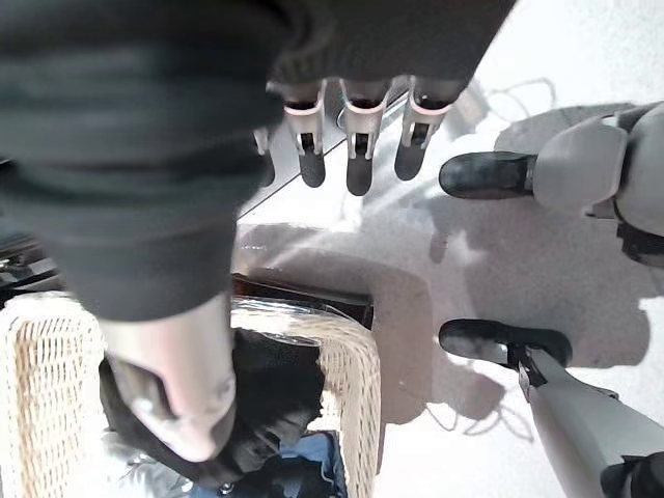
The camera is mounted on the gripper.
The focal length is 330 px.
How much distance separates the camera from the point at [172, 291] in inches? -> 2.7
Does the camera see the point at [556, 204] at a greater distance than the point at [618, 371]? -> No.
Does the point at [266, 325] or the point at [569, 413] sit farther from the camera? -> point at [569, 413]
distance from camera to the point at [158, 242] in inches? -> 2.4
